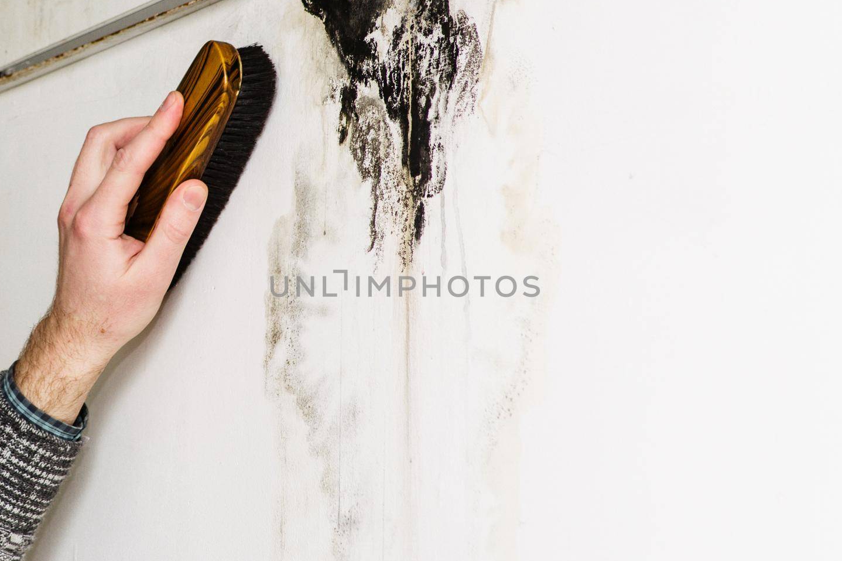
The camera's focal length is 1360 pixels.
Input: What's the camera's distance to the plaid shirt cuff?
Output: 90.1cm
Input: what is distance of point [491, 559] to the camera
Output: 76.1cm
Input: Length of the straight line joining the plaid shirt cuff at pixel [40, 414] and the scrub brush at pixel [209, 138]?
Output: 21.9cm
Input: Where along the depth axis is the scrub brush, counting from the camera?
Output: 85.0cm
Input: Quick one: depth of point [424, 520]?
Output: 79.2cm
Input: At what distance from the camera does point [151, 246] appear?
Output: 87.7cm
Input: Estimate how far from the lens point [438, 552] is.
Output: 78.3cm
